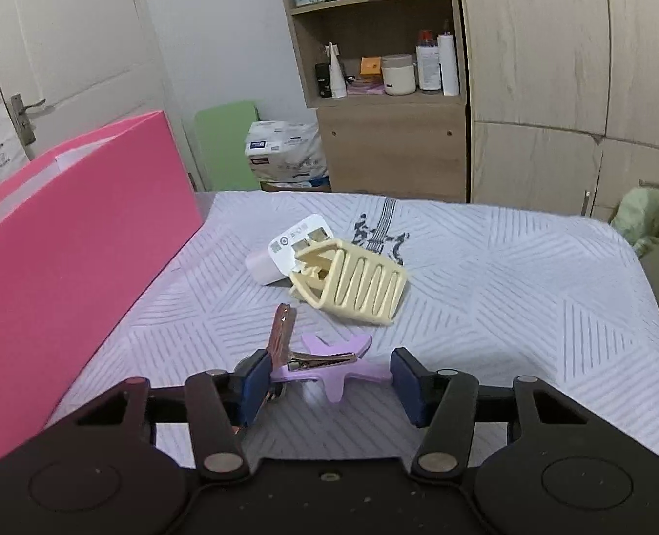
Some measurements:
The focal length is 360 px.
Question: Any idea how far the purple starfish clip near (328, 360) is from the key near (280, 336), in millimetres?
Answer: 25

Question: Estimate the real-world distance between pixel (498, 46) and the bedspread near (529, 279). Measure in millimetres.
Answer: 838

Question: Tell me the distance from the camera to the bedspread near (529, 279). Measure in millimetres.
Answer: 191

